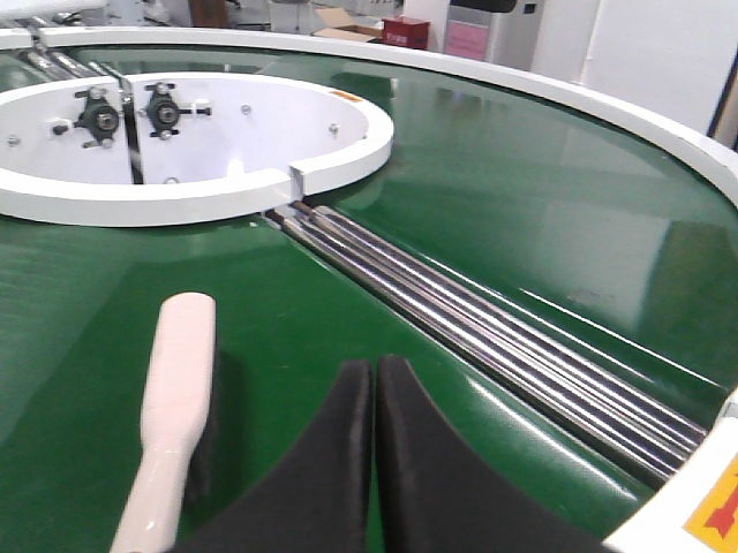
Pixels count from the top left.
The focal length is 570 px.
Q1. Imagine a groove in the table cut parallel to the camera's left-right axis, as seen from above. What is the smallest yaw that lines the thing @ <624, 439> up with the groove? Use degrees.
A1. 50

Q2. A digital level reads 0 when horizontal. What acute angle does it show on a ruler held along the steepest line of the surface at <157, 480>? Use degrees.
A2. 13

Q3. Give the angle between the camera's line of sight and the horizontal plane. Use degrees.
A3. 31

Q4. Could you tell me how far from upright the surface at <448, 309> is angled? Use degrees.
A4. 90

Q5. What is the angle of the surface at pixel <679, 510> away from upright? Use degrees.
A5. 84

